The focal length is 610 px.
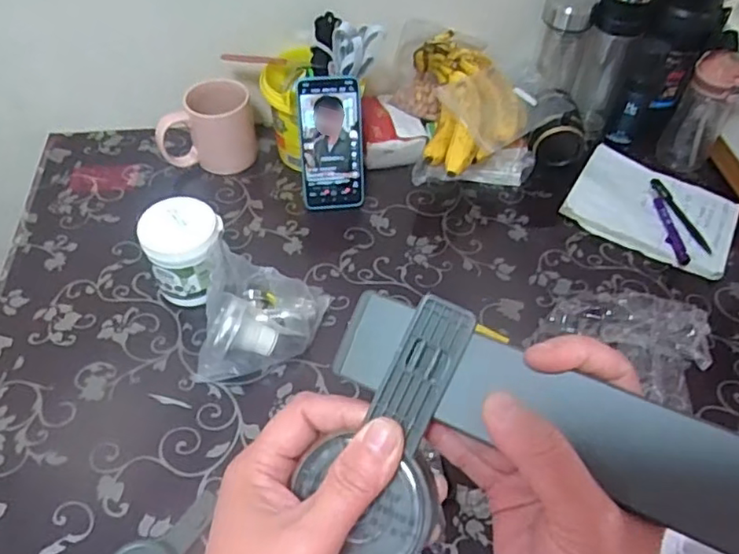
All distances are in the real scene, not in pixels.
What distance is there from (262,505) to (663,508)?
14.8 cm

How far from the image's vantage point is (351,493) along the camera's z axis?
22.8 centimetres

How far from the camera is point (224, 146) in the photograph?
0.83 meters

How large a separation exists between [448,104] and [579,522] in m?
0.69

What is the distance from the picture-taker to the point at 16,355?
669 millimetres

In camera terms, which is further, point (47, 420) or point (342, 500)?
point (47, 420)

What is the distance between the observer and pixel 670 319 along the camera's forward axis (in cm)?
65.8

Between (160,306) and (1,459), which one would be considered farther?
(160,306)

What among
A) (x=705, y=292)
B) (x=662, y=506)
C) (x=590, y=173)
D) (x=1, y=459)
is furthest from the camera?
(x=590, y=173)

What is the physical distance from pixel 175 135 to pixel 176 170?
0.318 ft

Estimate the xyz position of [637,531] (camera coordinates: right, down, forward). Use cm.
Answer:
(9.4, 8.9, 21.3)

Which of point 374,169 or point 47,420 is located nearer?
point 47,420

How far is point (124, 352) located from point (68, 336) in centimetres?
7.1

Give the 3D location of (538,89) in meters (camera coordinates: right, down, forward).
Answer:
(0.234, -0.259, 0.840)

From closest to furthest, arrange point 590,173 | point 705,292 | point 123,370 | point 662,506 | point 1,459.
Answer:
1. point 662,506
2. point 1,459
3. point 123,370
4. point 705,292
5. point 590,173

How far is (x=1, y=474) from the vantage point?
0.59 meters

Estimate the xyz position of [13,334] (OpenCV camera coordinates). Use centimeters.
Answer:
(-40.2, 6.5, 68.6)

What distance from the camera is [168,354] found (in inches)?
26.56

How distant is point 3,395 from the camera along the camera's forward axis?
63.7cm

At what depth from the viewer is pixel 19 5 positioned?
104.1 centimetres

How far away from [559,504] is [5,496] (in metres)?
0.56

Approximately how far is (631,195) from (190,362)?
60.9 centimetres

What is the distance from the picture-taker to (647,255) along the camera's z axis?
775mm
